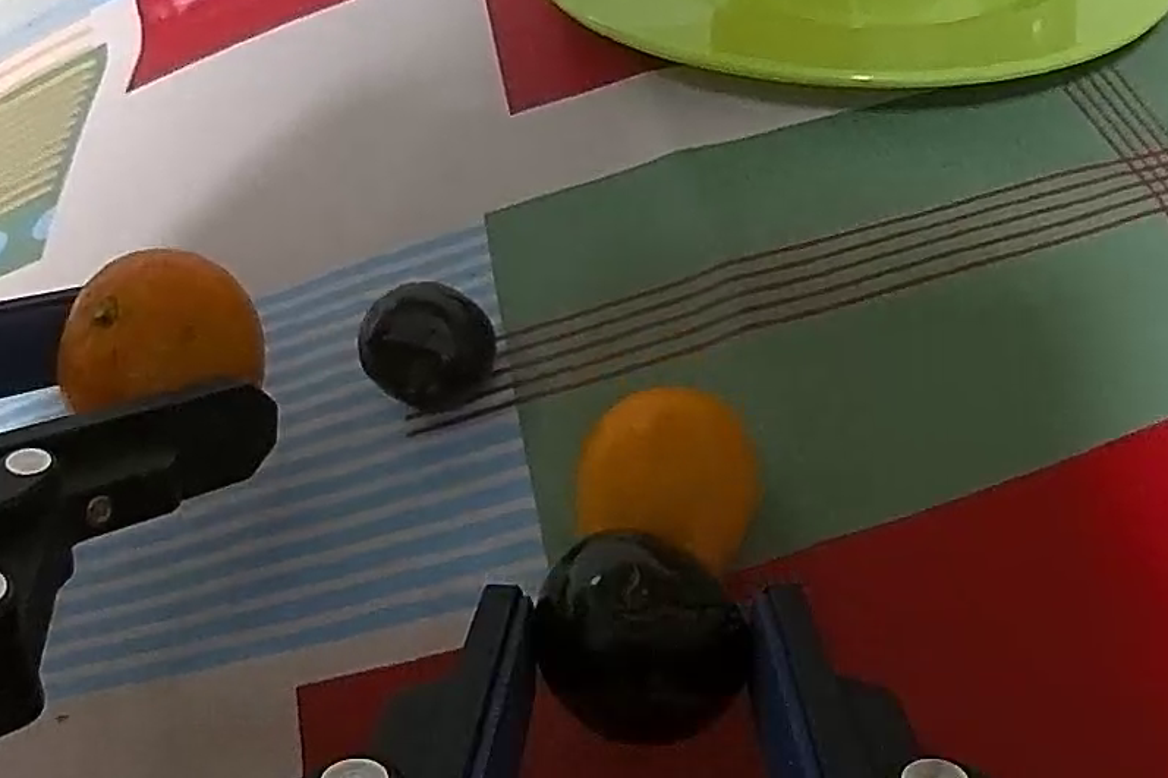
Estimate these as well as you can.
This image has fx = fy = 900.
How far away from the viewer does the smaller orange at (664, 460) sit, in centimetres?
14.8 centimeters from the camera.
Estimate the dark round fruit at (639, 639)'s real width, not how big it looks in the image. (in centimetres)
Maybe 2.9 centimeters.
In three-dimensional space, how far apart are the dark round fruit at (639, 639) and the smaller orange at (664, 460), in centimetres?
About 4.4 centimeters.
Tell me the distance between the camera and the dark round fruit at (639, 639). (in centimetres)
That's 10.8 centimeters.
